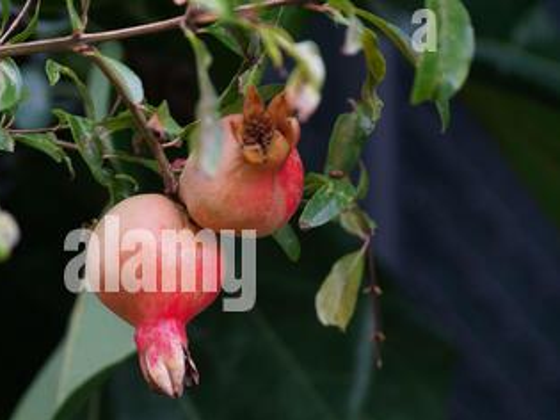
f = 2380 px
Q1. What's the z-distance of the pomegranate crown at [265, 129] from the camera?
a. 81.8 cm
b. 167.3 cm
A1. a.

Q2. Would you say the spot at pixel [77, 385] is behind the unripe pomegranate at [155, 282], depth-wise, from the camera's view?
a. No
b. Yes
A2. b.

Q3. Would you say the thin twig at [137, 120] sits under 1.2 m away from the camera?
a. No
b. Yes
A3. b.

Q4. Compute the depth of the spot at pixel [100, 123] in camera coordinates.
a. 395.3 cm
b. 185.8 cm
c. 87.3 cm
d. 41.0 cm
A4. c.

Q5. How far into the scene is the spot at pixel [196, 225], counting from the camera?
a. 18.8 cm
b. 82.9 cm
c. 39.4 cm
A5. b.

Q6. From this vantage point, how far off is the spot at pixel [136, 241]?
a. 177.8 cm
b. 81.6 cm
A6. b.

